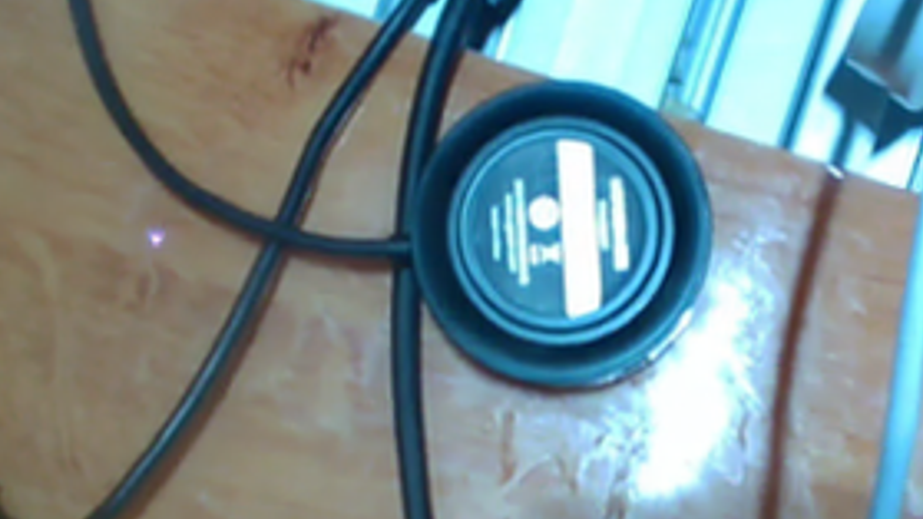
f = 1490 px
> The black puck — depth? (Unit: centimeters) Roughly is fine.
It's 29 centimetres away.
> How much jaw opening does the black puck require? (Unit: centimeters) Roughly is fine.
It's about 6 centimetres across.
